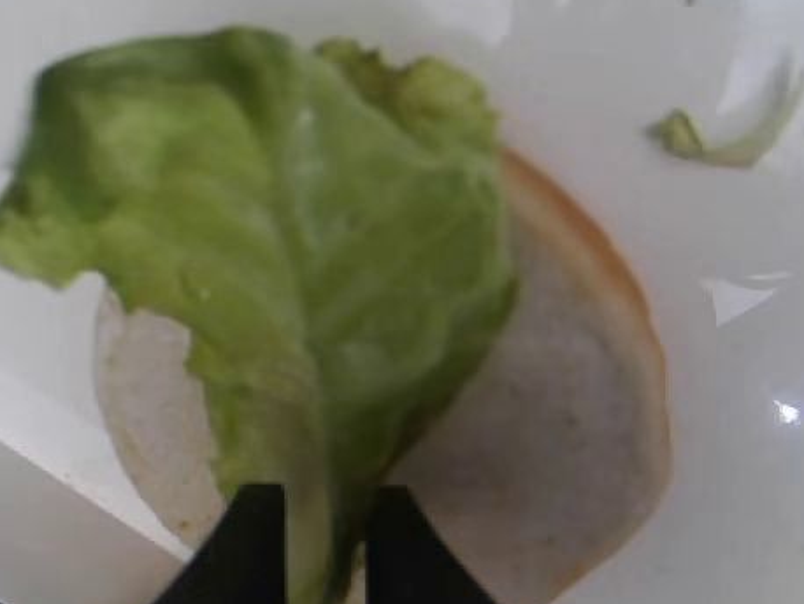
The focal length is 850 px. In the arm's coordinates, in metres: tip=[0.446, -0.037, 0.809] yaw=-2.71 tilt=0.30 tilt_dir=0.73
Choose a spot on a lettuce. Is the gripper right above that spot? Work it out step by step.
Lettuce: pixel (364, 281)
Going straight down, the gripper lands at: (380, 425)
Gap right in the image: about 0.002 m
Gap up in the image: about 0.039 m
Image right, in the arm's axes = (cos(yaw), sin(yaw)) = (cos(-2.71), sin(-2.71)) = (-0.908, -0.418)
Image up, in the arm's axes = (-sin(yaw), cos(yaw)) = (0.418, -0.908)
Move = gap right * image right + gap up * image up = 0.002 * (-0.908, -0.418) + 0.039 * (0.418, -0.908) = (0.014, -0.036) m
Target = tip + move = (0.446, -0.037) + (0.014, -0.036) = (0.460, -0.073) m
Distance to move = sqrt(0.014^2 + (-0.036)^2) = 0.039 m
Lined up (within 0.02 m)? 0.039 >= 0.02, so no
